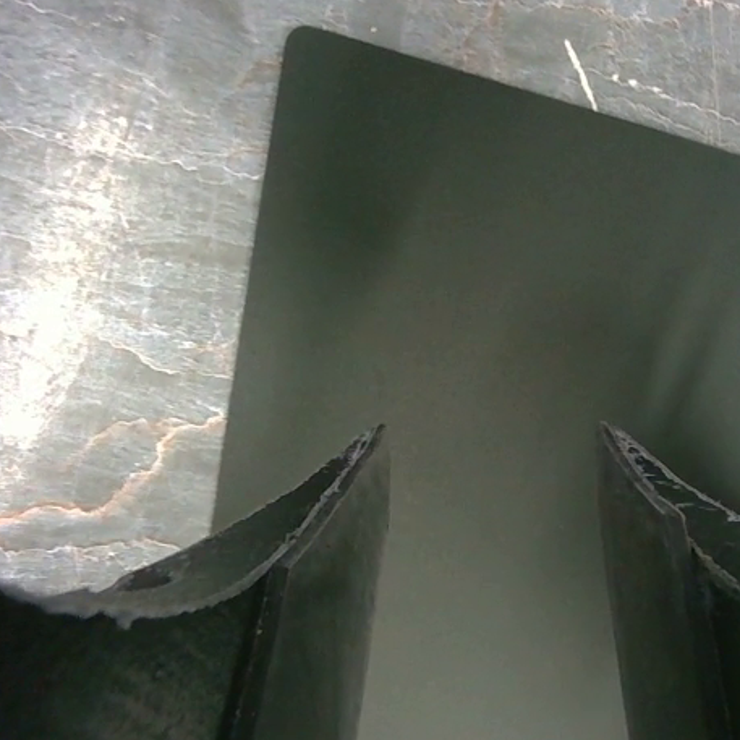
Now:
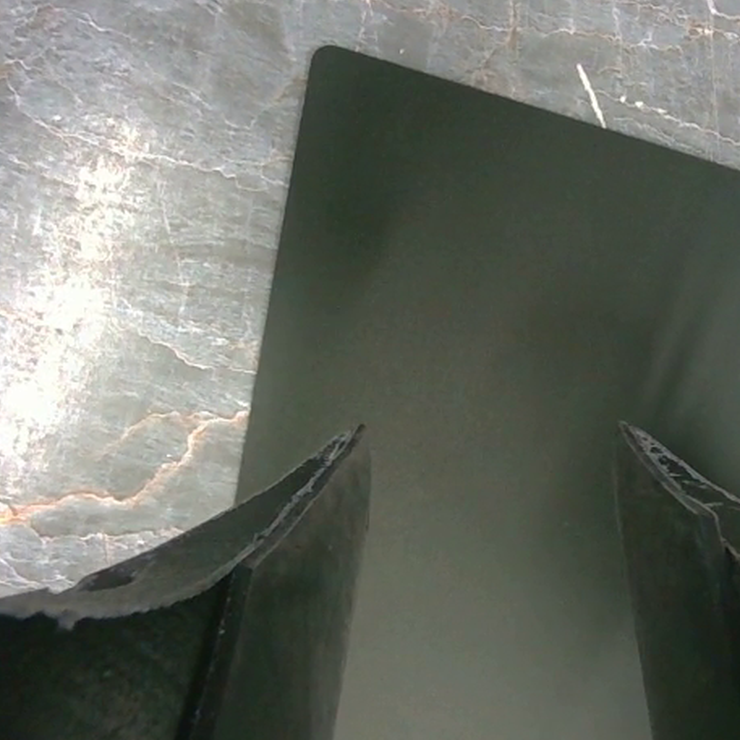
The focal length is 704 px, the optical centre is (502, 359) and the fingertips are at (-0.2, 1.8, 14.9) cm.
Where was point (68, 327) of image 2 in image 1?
[23, 333]
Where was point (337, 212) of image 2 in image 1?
[318, 206]
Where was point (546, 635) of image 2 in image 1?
[541, 638]
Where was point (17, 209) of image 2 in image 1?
out of view
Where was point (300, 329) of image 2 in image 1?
[279, 331]
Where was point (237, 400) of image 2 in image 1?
[207, 405]
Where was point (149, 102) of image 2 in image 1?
[99, 90]
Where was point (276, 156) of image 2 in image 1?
[240, 146]
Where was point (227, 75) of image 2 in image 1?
[183, 59]
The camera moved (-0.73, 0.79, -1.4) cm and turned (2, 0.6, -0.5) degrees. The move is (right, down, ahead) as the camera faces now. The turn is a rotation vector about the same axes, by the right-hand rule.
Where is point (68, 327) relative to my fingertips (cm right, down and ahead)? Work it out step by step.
In image 1: (23, 333)
Lens distortion: small
Corrected for the turn = (23, 333) rotated by (-2, -0.6, 0.5) degrees = (13, 353)
Shift in x = 13 − 68 = -55 px
Pixels from centre = 13 − 502 = -489 px
Depth = (focal length × move right − pixels from centre × move ahead) / shift = (704 × (-0.73) − (-489) × (-1.4)) / (-55) = (-513.92 − 684.6) / (-55) = -1198.52 / (-55) = 21.8 cm
Right of the camera ≈ -13.6 cm
Down from the camera ≈ -1.0 cm
Offset = (right, down, depth) − fingertips = (-13.6, -1.0, 21.8) − (-0.2, 1.8, 14.9) = (-13.4, -2.8, 6.9) cm
Between the fingers? no
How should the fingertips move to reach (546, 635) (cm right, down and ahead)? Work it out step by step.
In image 1: (541, 638)
Lens distortion: small
Corrected for the turn = (541, 638) rotated by (-2, -0.6, 0.5) degrees = (532, 667)
Shift in y = 667 − 635 = 32 px
Pixels from centre = 667 − 359 = 308 px
Depth = (focal length × move down − pixels from centre × move ahead) / shift = (704 × 0.79 − 308 × (-1.4)) / 32 = (556.16 − (-431.2)) / 32 = 987.36 / 32 = 30.9 cm
Right of the camera = (x − centre x) × depth / focal length = (546 − 502) × 30.9 / 704 = 1.9 cm
Down from the camera = (y − centre y) × depth / focal length = (635 − 359) × 30.9 / 704 = 12.1 cm
Offset = (right, down, depth) − fingertips = (1.9, 12.1, 30.9) − (-0.2, 1.8, 14.9) = (2.1, 10.3, 16.0) cm
Between the fingers? no
